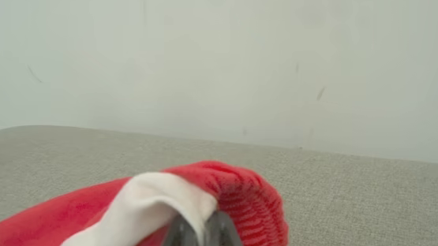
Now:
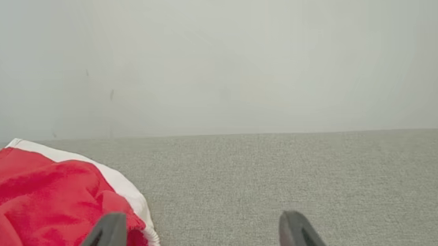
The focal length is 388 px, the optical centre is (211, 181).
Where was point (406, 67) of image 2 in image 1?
out of view
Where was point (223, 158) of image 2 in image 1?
out of view
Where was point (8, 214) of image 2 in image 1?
out of view
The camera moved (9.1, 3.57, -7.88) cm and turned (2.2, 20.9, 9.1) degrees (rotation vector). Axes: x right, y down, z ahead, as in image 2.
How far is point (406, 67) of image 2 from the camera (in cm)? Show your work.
Same point in image 1: out of view, so can't triangulate
Estimated depth ~ 54.8 cm
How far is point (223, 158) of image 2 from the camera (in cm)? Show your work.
Same point in image 1: out of view, so can't triangulate
Estimated depth ~ 39.3 cm
